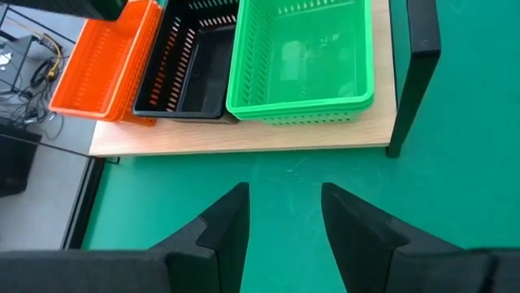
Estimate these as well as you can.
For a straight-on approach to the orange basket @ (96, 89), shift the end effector 24cm to the left and 1cm up.
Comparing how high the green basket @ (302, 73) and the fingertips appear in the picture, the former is higher.
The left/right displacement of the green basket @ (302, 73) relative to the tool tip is 3cm to the right.
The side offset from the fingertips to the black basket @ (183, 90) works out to 11cm to the left.
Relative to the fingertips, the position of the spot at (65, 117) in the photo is higher.
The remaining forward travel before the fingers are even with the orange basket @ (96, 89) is 27cm.
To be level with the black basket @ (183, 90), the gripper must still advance 25cm.
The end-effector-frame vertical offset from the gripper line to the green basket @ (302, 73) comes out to 4cm up.
